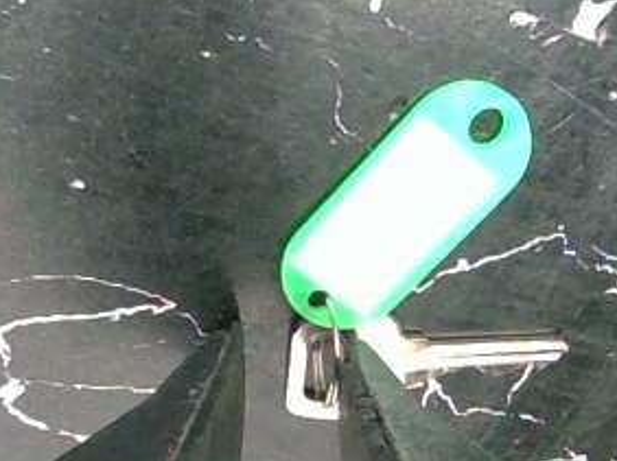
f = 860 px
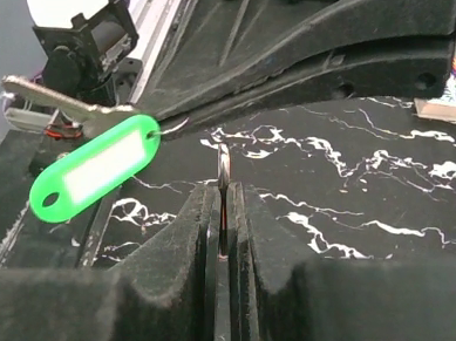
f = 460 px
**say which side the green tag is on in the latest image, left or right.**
left

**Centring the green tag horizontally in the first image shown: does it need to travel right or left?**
left

